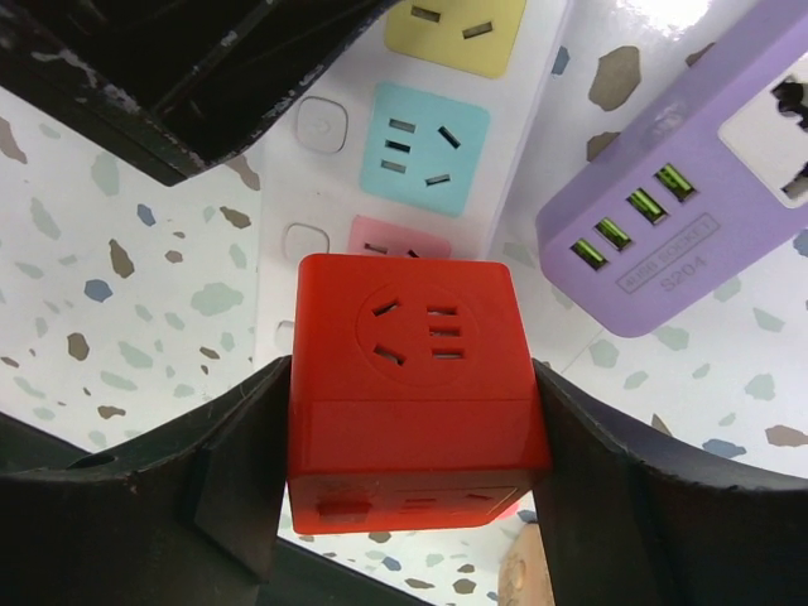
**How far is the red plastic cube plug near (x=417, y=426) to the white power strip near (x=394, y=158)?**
79 mm

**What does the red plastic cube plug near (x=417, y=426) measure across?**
59 mm

